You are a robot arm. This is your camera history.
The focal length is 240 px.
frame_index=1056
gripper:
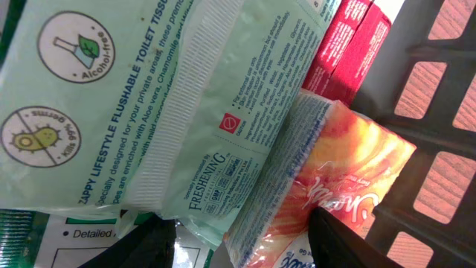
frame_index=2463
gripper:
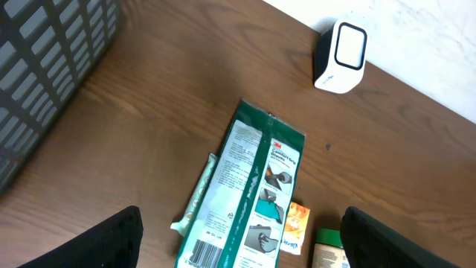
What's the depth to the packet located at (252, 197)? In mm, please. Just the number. 359
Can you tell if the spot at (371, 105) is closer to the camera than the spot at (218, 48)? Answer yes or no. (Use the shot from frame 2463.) no
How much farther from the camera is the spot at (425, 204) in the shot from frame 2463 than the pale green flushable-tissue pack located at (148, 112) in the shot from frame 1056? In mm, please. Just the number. 488
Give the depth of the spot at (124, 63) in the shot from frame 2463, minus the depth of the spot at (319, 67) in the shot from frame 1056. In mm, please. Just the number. 285
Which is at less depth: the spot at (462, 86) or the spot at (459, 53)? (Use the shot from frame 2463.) spot at (459, 53)
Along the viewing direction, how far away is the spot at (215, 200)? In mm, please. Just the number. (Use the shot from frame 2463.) 340
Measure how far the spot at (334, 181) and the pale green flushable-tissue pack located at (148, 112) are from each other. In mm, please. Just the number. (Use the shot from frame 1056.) 65
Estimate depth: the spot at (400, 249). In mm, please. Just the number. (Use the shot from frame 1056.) 97
